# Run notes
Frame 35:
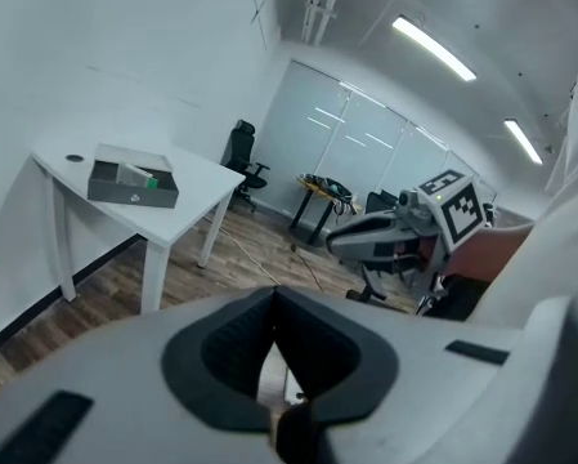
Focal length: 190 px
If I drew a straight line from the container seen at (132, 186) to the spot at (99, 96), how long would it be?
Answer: 0.49 m
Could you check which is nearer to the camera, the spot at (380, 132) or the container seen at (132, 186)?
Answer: the container seen at (132, 186)
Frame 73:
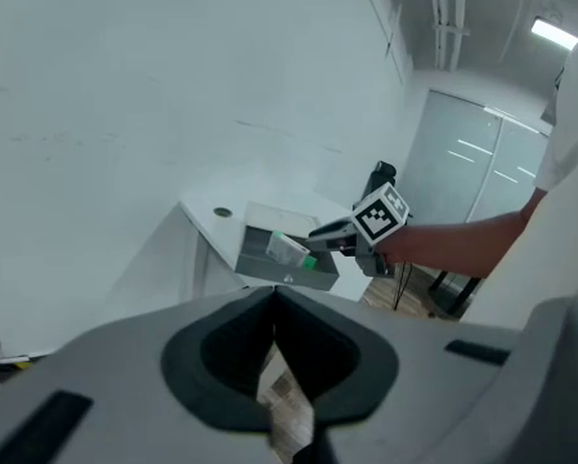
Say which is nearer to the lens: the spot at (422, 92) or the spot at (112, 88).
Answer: the spot at (112, 88)
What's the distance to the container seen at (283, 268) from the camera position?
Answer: 0.41 m
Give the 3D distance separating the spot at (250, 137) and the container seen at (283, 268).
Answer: 0.51 m
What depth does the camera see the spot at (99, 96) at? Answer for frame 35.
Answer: 0.40 m
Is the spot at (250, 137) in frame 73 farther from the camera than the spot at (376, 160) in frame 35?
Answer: no
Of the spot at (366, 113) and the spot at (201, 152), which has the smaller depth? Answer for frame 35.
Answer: the spot at (201, 152)
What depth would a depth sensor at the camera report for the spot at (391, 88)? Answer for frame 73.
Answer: 1.38 m
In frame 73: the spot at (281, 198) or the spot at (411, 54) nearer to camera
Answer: the spot at (281, 198)
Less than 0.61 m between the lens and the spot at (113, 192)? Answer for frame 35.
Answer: yes
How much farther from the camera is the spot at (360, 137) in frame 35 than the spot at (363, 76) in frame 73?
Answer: 1.39 m
